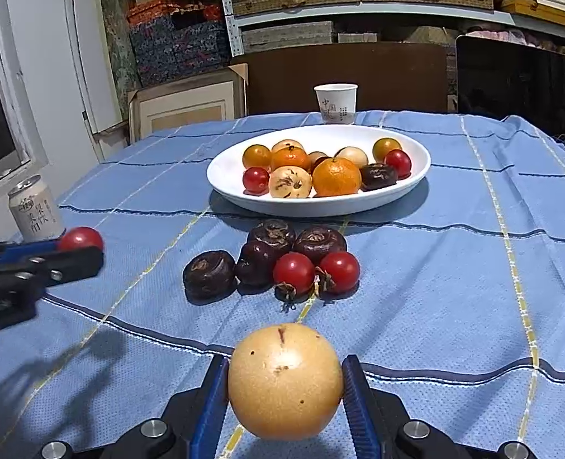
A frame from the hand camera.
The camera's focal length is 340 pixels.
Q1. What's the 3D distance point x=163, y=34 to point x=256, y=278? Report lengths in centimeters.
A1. 172.8 centimeters.

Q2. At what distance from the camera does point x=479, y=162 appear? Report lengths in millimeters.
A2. 421 millimeters.

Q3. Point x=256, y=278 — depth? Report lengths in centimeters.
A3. 24.4 centimeters.

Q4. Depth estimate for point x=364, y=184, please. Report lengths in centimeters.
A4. 34.6 centimeters.

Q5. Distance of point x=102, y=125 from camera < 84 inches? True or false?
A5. True.

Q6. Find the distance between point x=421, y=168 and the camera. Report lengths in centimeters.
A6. 35.0 centimeters.

